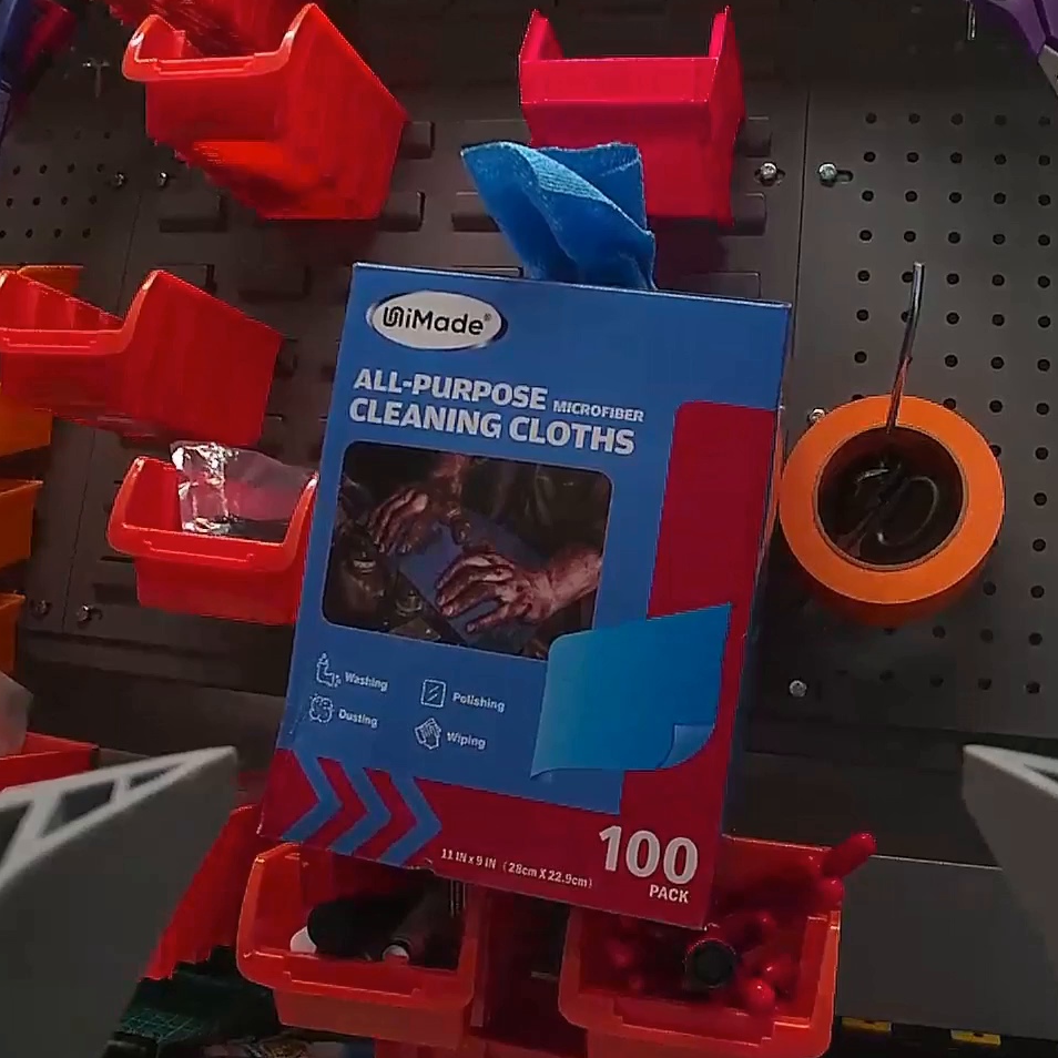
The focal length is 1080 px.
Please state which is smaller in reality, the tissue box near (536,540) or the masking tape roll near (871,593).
the masking tape roll
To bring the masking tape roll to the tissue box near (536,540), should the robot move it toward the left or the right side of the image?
left
